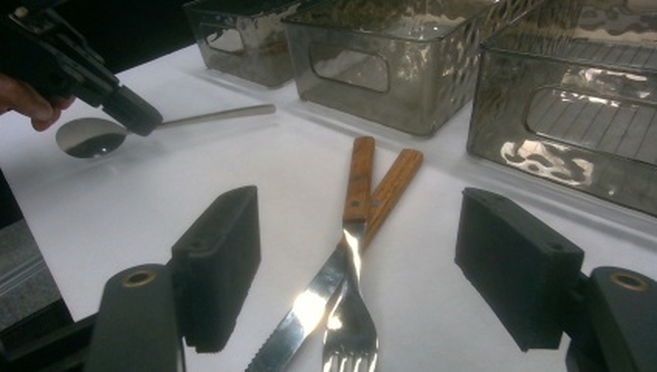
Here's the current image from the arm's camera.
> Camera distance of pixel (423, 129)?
About 258 mm.
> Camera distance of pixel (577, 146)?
About 184 mm.
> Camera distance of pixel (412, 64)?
About 230 mm.
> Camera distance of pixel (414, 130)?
About 263 mm.
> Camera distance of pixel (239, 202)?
About 85 mm.
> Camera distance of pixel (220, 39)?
About 385 mm.
